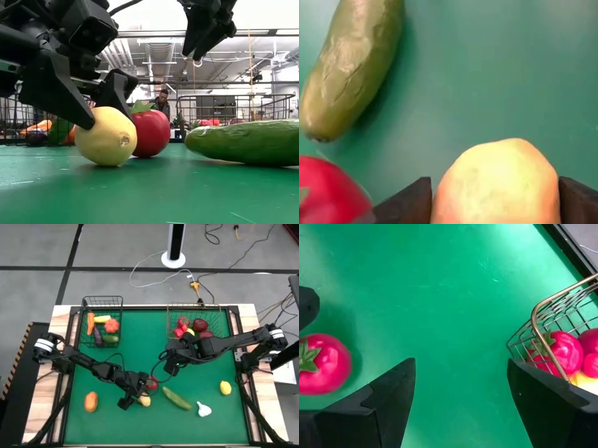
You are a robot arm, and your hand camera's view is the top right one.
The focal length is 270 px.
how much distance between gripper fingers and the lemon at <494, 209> 2.2 cm
